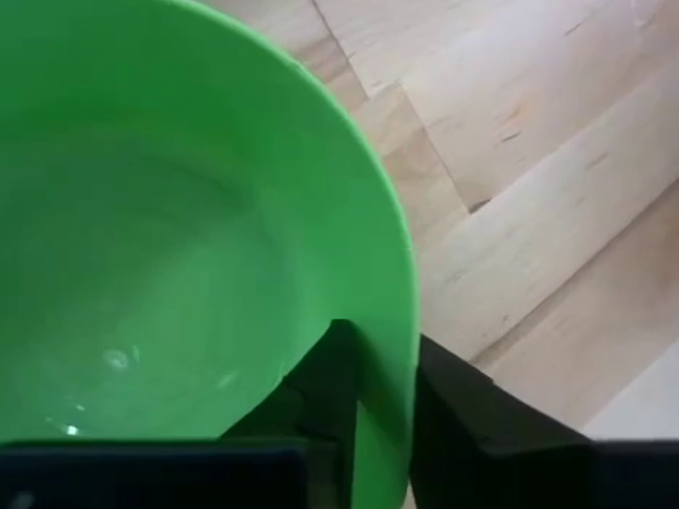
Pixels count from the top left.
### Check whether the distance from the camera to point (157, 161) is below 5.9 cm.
No.

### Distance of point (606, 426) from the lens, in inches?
Around 6.5 in.

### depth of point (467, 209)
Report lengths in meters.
Around 0.138 m.

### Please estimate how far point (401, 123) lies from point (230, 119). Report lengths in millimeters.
Around 50 mm.

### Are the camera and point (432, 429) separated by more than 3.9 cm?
Yes.

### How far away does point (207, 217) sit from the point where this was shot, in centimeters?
Around 11.3 cm.

